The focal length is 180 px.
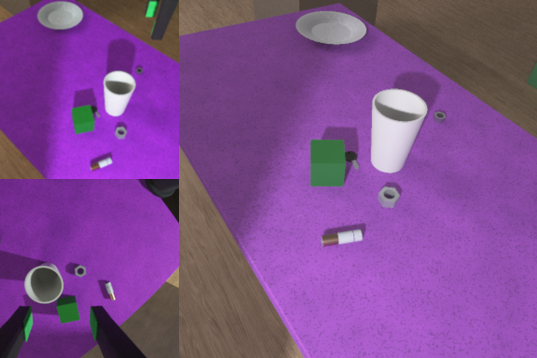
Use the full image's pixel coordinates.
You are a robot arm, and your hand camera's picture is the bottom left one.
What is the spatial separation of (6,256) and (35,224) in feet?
0.347

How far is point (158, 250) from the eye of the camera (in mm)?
472

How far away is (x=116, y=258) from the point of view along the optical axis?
1.503ft

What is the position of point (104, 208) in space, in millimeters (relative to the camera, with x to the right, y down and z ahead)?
(38, -147, 429)

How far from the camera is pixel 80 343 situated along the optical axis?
492 millimetres

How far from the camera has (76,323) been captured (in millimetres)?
477

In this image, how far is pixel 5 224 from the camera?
1.309ft

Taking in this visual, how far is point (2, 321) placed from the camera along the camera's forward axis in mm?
444

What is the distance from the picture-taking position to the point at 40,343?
474mm

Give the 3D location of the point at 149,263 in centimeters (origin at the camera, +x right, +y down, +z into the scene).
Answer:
(16.1, -1.5, 47.5)

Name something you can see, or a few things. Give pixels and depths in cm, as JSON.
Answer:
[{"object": "nut", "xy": [80, 273], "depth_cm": 44.4}, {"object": "cup", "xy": [44, 283], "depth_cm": 42.7}, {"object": "cube", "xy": [68, 309], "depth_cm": 41.5}, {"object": "battery", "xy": [110, 290], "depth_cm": 45.7}]

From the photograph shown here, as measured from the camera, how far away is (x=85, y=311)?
47.4 centimetres
